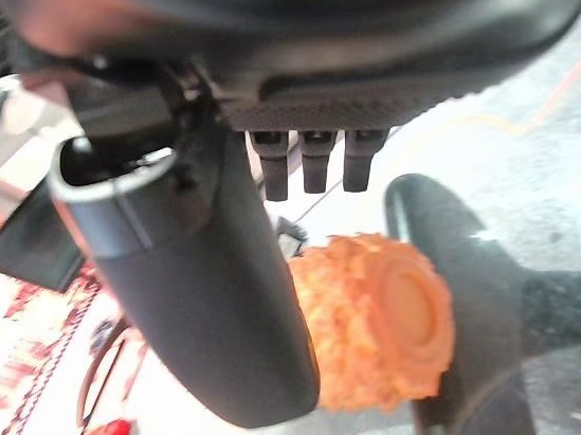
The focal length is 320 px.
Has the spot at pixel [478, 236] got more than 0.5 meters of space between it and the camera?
no

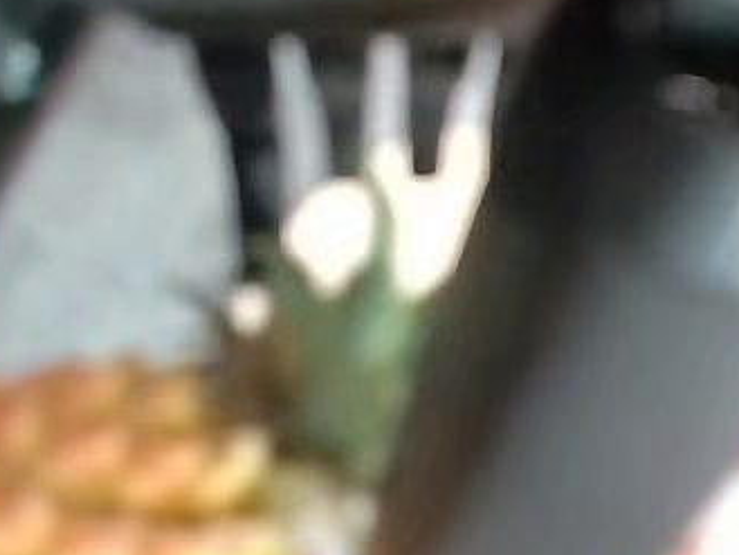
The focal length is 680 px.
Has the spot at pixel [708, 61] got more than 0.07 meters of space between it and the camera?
no

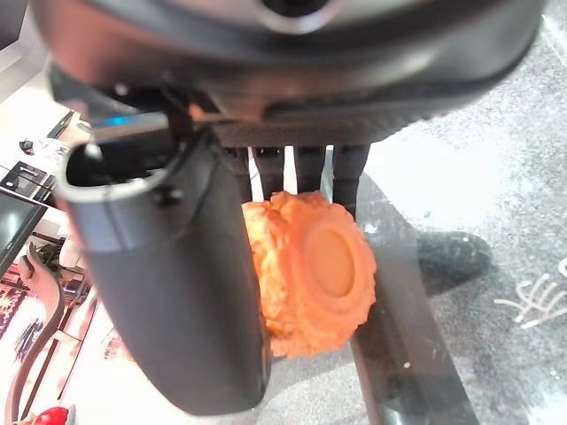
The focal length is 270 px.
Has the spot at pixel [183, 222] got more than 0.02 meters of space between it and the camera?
yes

